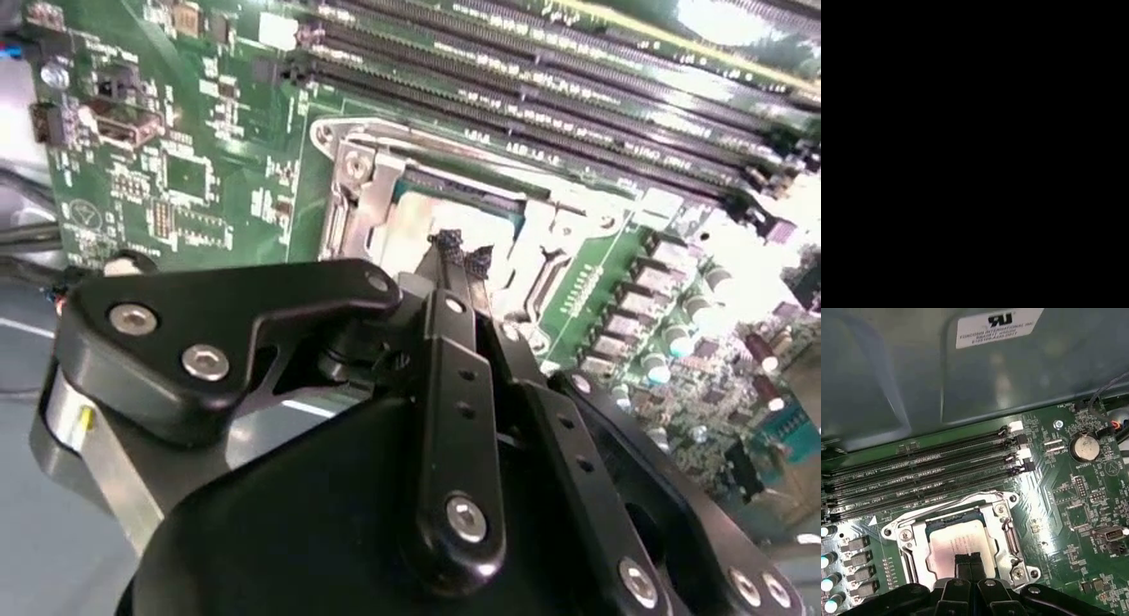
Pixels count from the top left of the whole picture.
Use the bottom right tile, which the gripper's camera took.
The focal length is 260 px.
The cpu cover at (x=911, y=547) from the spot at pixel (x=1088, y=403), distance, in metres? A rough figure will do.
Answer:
0.17 m
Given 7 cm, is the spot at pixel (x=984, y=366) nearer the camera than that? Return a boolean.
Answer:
False
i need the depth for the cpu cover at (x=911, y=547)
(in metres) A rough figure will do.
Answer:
0.17 m
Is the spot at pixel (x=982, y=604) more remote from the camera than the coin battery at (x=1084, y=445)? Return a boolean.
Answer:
False
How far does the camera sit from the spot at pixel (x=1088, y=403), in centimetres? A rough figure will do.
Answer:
20 cm
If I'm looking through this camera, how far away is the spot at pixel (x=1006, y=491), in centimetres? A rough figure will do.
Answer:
19 cm
